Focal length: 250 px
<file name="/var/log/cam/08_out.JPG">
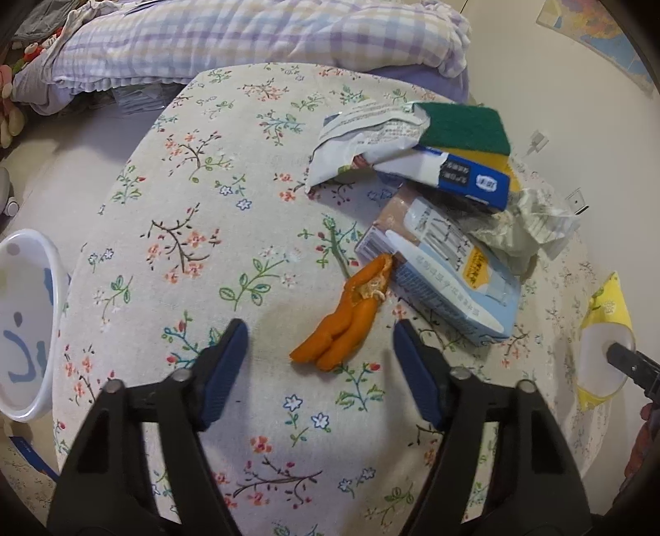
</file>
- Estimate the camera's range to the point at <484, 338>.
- 13.3 centimetres
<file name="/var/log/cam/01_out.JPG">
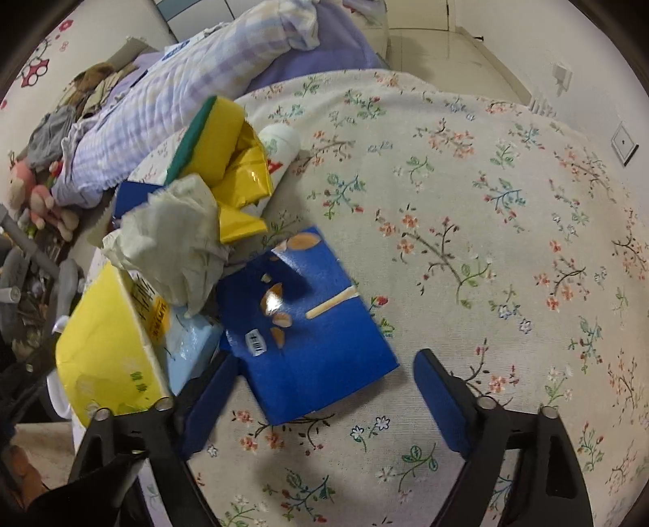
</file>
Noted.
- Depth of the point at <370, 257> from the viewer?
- 14.9 centimetres
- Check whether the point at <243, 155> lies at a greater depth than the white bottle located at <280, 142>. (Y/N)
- N
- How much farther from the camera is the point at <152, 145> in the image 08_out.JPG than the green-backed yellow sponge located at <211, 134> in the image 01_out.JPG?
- 6.1 centimetres
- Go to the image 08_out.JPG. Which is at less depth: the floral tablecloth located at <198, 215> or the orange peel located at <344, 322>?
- the orange peel
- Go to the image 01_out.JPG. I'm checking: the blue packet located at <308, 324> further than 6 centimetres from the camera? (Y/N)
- Y
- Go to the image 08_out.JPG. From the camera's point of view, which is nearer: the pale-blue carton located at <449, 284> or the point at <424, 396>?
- the point at <424, 396>
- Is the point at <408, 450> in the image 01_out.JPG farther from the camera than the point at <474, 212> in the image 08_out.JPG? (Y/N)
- N
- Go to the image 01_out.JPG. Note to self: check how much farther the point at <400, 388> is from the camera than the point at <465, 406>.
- 5.5 centimetres
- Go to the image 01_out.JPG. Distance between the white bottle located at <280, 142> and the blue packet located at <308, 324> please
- 13.7 centimetres
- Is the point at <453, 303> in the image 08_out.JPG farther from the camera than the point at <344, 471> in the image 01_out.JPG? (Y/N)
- Y
